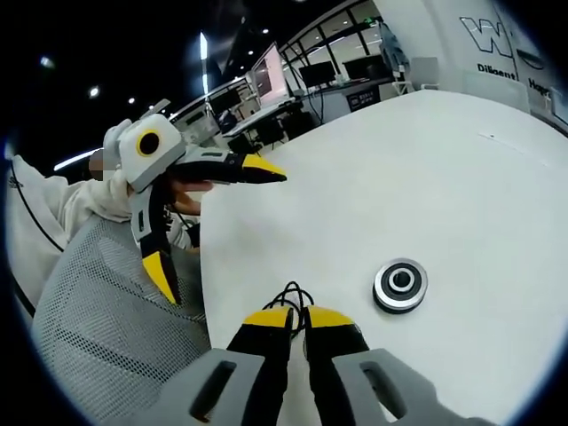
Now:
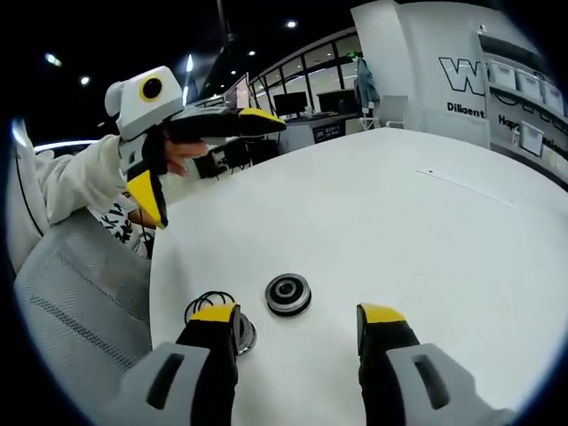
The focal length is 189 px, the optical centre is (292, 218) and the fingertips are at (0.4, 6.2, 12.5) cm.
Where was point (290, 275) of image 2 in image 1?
[402, 261]
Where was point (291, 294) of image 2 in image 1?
[409, 286]
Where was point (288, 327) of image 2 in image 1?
[397, 326]
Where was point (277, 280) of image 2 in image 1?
[390, 268]
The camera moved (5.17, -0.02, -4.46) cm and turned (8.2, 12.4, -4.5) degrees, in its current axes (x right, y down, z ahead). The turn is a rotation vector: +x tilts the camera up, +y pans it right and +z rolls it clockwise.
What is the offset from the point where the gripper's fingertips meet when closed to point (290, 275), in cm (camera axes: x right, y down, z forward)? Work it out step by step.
Match in image 1: (402, 261)
Lens distortion: too large to triangulate
Depth ≈ 17.5 cm
Right of the camera ≈ -0.2 cm
Down from the camera ≈ 5.5 cm
From the fingertips = (right, down, depth) - fingertips = (-0.2, 5.5, 17.5) - (0.4, 6.2, 12.5) = (-0.6, -0.7, 5.0) cm
Is that point where the fingertips would close? no
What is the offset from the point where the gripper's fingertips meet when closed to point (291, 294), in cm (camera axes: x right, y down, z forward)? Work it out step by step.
Match in image 1: (409, 286)
Lens distortion: too large to triangulate
Depth ≈ 15.6 cm
Right of the camera ≈ -0.1 cm
Down from the camera ≈ 6.7 cm
From the fingertips = (right, down, depth) - fingertips = (-0.1, 6.7, 15.6) - (0.4, 6.2, 12.5) = (-0.5, 0.5, 3.1) cm
Is that point where the fingertips would close? no
